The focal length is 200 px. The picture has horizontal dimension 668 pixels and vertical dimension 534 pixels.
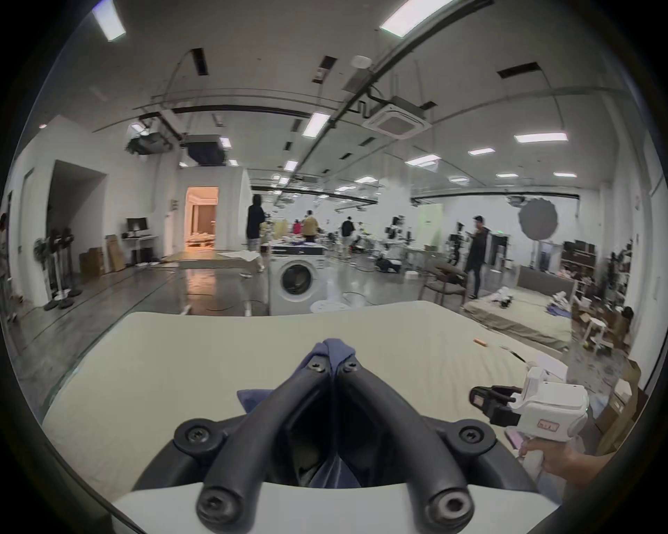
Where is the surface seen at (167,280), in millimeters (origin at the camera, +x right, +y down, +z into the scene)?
(-3326, 253, 3018)

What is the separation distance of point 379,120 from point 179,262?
393.3 cm

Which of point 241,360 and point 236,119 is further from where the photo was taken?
point 236,119

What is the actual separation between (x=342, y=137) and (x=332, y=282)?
6.727 m

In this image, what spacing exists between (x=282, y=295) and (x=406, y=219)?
22.310 ft

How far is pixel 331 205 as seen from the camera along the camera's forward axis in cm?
841.9

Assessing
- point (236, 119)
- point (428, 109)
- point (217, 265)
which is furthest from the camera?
point (236, 119)

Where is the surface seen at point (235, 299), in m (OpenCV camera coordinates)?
(-1.433, 0.464, 2.593)

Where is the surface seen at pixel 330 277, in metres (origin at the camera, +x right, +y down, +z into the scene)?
(-0.091, 0.228, 4.371)

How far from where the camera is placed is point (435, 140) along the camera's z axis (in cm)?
597.6

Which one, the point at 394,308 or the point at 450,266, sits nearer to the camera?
the point at 394,308

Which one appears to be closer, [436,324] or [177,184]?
[436,324]

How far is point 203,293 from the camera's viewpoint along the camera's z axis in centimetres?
262.4

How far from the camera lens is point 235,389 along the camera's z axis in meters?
0.468

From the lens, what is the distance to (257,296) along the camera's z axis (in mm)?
2814

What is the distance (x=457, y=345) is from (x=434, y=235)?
5.134 metres

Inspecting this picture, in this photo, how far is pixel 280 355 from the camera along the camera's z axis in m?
0.676

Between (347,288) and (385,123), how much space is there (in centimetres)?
334.6

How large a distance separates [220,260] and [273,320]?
1.090 metres

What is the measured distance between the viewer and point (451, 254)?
4.191 m

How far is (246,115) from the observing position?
533.1 cm

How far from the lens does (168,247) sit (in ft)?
15.686

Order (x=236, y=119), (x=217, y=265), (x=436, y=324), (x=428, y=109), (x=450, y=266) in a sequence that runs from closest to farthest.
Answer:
1. (x=436, y=324)
2. (x=217, y=265)
3. (x=450, y=266)
4. (x=428, y=109)
5. (x=236, y=119)
